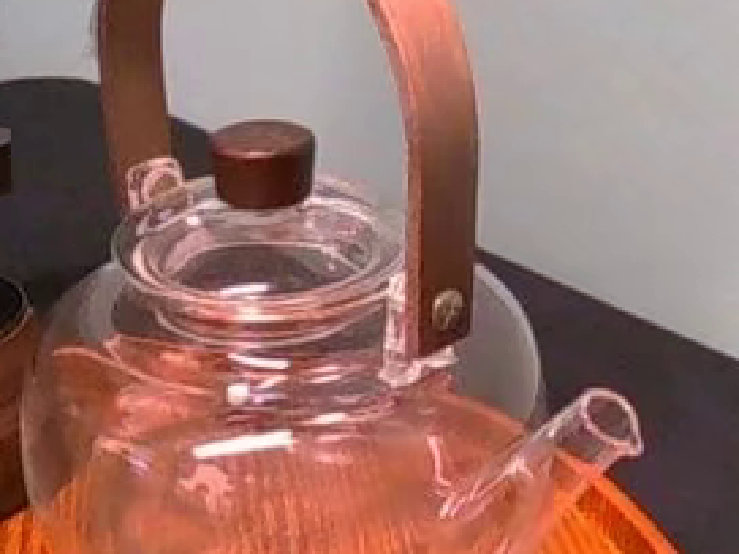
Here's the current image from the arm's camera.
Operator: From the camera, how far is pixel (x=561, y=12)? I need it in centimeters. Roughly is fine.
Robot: 46 cm
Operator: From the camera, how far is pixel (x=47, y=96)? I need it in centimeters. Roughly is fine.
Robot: 80 cm
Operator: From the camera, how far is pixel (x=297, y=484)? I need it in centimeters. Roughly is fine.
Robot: 25 cm
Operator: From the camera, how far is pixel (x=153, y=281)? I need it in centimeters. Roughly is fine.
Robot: 27 cm
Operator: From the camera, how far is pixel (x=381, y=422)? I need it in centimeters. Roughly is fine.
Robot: 25 cm
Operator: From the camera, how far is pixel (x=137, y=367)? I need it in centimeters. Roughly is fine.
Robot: 27 cm
